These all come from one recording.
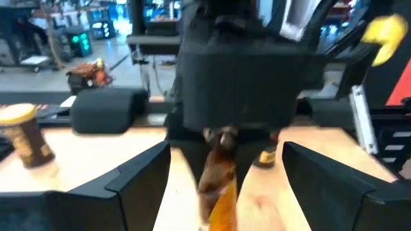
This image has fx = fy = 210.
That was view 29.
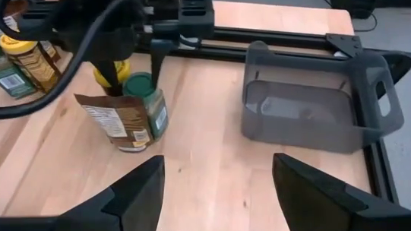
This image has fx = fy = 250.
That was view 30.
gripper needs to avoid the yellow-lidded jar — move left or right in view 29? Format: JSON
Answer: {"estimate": "right"}
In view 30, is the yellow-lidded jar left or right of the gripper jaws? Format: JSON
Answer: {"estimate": "left"}
